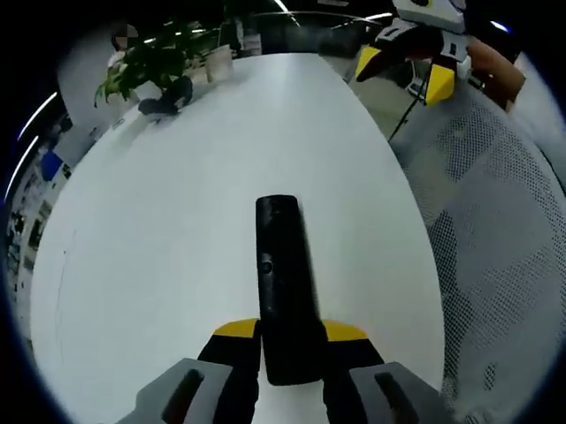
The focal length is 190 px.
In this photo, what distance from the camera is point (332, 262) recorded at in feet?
0.55

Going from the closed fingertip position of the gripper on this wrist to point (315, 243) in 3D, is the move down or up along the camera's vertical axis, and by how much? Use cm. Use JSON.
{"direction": "up", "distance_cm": 3.3}

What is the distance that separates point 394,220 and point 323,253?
92 millimetres

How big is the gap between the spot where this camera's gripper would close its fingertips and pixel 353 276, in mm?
69

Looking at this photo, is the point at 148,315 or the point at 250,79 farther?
the point at 250,79

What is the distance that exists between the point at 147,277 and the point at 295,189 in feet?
0.67

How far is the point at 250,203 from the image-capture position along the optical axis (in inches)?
8.02

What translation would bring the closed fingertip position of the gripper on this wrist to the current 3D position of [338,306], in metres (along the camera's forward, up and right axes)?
(0.024, -0.020, 0.042)

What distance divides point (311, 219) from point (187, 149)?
0.815 feet

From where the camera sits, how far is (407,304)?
0.14 metres

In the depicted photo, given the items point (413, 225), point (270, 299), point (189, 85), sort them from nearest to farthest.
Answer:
point (270, 299)
point (413, 225)
point (189, 85)

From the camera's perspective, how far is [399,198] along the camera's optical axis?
0.662 feet

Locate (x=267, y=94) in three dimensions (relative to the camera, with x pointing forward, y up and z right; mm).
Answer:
(365, 314, -60)

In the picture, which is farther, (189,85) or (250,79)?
(250,79)

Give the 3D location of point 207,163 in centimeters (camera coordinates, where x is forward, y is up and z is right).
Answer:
(24.2, 9.0, -12.4)

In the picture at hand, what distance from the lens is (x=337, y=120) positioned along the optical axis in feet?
0.95

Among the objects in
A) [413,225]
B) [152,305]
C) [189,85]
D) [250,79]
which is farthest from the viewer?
[250,79]

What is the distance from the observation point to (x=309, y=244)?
178mm

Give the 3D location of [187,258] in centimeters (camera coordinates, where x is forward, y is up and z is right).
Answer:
(17.3, -3.5, -11.1)

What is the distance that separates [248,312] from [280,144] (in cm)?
22.2

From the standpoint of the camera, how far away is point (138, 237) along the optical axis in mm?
186

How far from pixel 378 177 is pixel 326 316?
17.8 centimetres

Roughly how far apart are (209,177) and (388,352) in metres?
0.28

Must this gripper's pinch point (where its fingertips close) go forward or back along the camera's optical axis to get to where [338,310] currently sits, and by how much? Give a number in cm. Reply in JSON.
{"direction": "forward", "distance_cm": 2.2}

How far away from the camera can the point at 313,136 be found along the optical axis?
0.26m

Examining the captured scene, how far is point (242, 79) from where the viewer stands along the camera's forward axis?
0.46m
